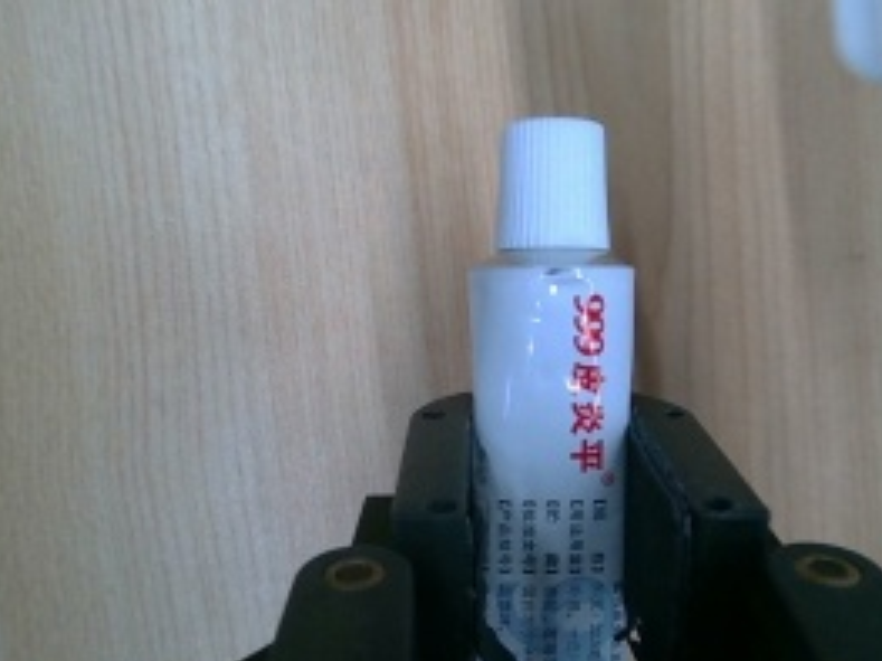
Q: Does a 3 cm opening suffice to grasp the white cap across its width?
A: yes
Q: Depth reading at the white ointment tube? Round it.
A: It's 9 cm away.
